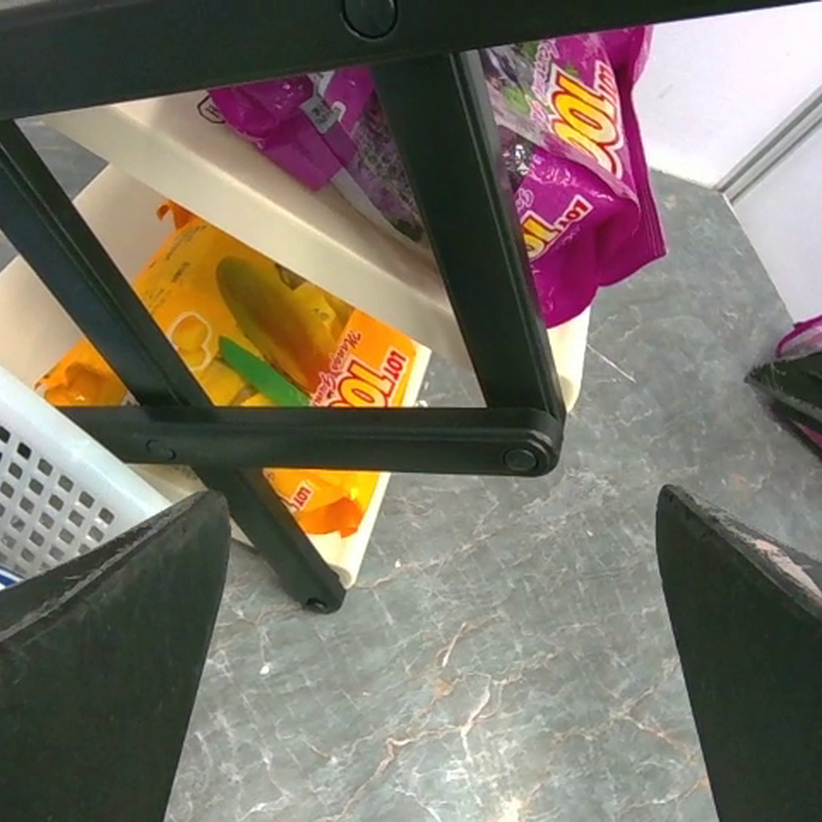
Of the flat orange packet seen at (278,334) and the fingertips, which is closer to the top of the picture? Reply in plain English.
The flat orange packet seen at (278,334) is nearer the top of the picture than the fingertips.
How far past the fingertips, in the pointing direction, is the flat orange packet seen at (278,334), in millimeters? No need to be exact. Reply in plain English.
Approximately 200mm.
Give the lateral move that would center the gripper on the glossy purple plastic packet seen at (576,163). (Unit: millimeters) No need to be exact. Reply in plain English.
Just about 41mm to the right.
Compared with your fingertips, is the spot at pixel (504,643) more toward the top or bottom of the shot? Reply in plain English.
The spot at pixel (504,643) is nearer the bottom of the shot than the fingertips.
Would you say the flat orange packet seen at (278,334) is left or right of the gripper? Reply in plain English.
Left, I think.
